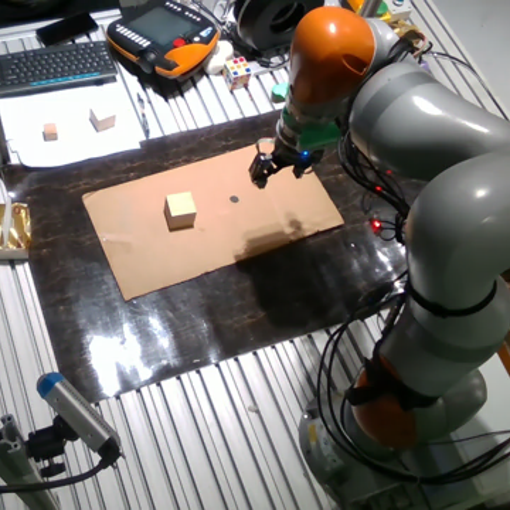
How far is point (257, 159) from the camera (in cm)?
125.0
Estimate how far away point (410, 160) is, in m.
0.843
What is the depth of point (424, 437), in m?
0.953
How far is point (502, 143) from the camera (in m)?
0.773
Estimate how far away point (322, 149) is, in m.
1.265
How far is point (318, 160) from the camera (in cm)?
130.1
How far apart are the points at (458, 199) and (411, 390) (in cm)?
32.3
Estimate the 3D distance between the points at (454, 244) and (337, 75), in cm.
37.9
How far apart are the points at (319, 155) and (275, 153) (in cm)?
10.3
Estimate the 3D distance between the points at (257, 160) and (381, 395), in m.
0.518
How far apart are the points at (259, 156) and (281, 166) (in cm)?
5.1
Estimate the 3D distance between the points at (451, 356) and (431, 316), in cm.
6.7
